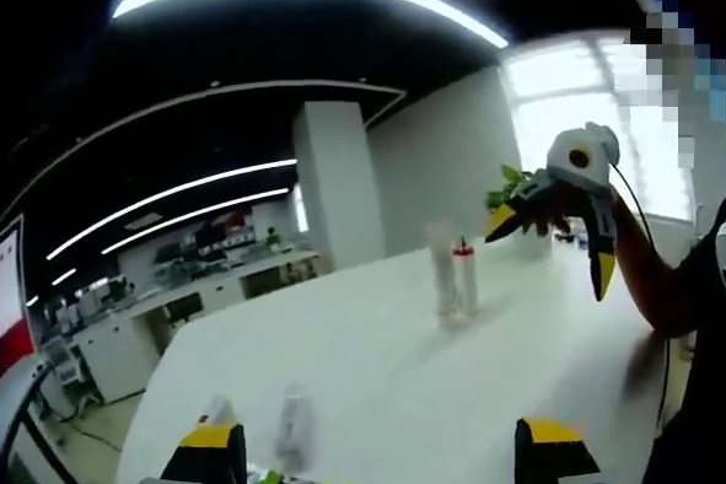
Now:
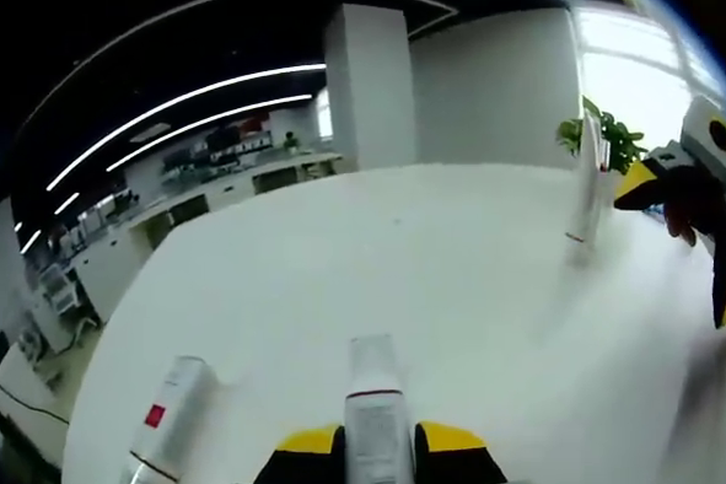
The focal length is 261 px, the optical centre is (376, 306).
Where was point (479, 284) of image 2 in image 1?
[369, 355]
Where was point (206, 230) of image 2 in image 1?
[211, 330]
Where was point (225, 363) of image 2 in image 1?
[236, 403]
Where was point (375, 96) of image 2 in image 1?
[341, 191]
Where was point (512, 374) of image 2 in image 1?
[368, 396]
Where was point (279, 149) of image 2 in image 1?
[262, 245]
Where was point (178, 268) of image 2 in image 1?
[196, 357]
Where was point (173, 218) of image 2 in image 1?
[169, 311]
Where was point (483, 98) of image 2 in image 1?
[438, 175]
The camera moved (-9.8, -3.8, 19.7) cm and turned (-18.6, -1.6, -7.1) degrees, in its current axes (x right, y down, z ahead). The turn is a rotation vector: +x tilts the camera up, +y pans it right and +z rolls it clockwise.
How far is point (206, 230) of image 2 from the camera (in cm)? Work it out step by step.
Match in image 1: (211, 330)
Lens distortion: too large to triangulate
Depth ~ 49.5 cm
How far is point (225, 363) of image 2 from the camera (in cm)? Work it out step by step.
Match in image 1: (236, 403)
Lens distortion: too large to triangulate
Depth ~ 17.5 cm
